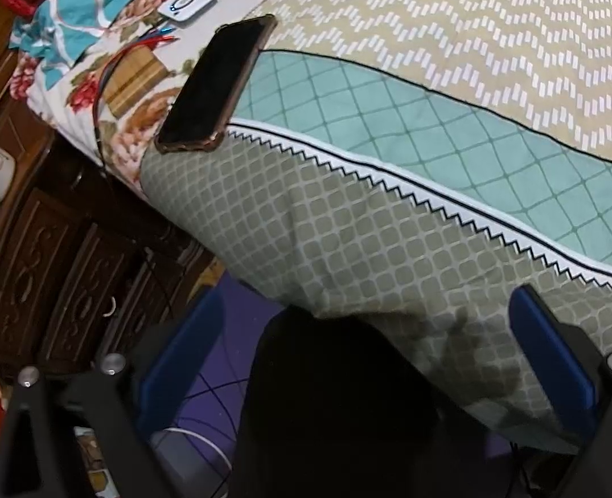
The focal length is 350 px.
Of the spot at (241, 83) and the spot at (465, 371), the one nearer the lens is the spot at (465, 371).
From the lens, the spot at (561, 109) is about one hundred eighty-seven millimetres away.
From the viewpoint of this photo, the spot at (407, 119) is two hundred thirteen millimetres away.
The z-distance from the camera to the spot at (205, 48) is three hundred one millimetres.
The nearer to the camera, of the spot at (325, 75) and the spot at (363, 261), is the spot at (363, 261).
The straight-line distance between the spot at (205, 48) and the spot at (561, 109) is three hundred twenty-seven millimetres.
